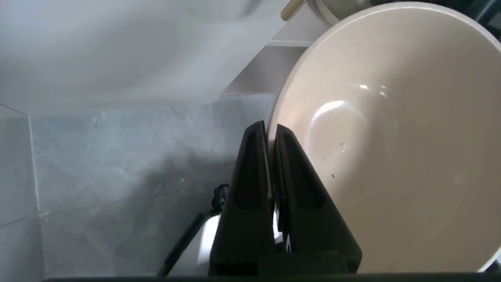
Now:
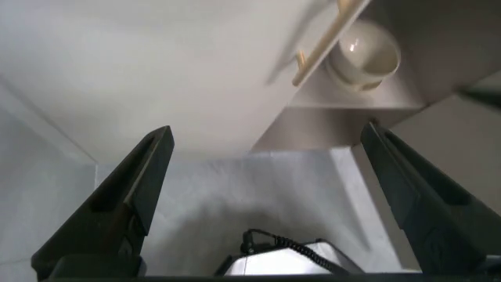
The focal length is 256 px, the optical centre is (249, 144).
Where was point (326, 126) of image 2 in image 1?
hidden
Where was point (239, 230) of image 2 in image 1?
[207, 180]
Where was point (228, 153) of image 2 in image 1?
[193, 99]
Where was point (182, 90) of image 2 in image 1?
[119, 23]
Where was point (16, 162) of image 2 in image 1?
out of view
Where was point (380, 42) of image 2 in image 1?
out of view
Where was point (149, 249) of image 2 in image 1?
[110, 205]
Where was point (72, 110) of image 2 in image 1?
out of view
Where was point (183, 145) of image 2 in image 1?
[136, 92]
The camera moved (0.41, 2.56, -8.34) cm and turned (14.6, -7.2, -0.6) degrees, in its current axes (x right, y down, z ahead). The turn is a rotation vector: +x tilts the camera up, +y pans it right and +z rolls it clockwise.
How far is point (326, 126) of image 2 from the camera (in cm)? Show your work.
In image 1: hidden, so can't triangulate
Estimated depth: about 84.9 cm
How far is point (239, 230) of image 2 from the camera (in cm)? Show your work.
In image 1: (207, 180)
Lens distortion: small
Corrected for the turn = (207, 180) rotated by (-14.6, 7.2, 0.6) degrees = (237, 249)
Parallax in y = 249 - 230 = 19 px
Pixels from centre = 249 - 144 = 105 px
Depth = (focal length * move down - pixels from centre * move ahead) / parallax = (256 * 2.56 - 105 * (-8.34)) / 19 = (655.36 - (-875.7)) / 19 = 1531.06 / 19 = 80.6 cm
